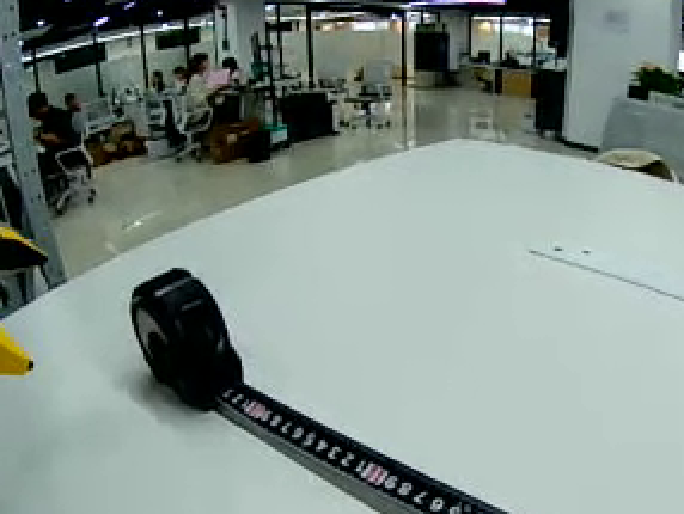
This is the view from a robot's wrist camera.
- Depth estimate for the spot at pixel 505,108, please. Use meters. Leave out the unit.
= 5.79
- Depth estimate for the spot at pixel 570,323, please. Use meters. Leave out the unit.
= 0.40
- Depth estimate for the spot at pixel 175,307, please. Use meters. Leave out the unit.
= 0.32
